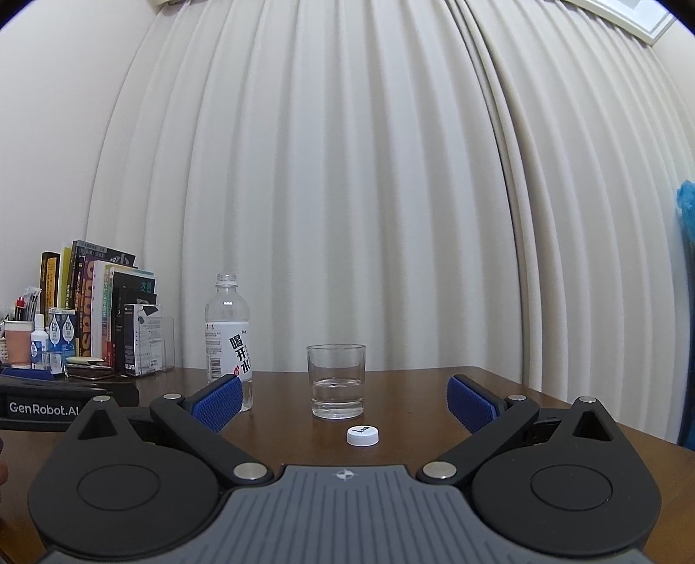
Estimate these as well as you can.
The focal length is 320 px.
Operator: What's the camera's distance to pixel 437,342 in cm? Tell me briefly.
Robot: From where the picture was taken, pixel 437,342 is about 74.1 cm away.
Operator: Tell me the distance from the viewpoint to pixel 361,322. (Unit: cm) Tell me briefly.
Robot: Pixel 361,322 has a depth from the camera of 77.0 cm.
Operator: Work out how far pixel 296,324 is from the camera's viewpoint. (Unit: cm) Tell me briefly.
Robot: Pixel 296,324 appears at a camera distance of 76.9 cm.
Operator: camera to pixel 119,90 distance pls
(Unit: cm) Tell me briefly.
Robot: The camera is separated from pixel 119,90 by 86.4 cm.
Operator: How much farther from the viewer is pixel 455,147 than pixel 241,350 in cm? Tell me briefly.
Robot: In this image, pixel 455,147 is behind pixel 241,350 by roughly 35.5 cm.
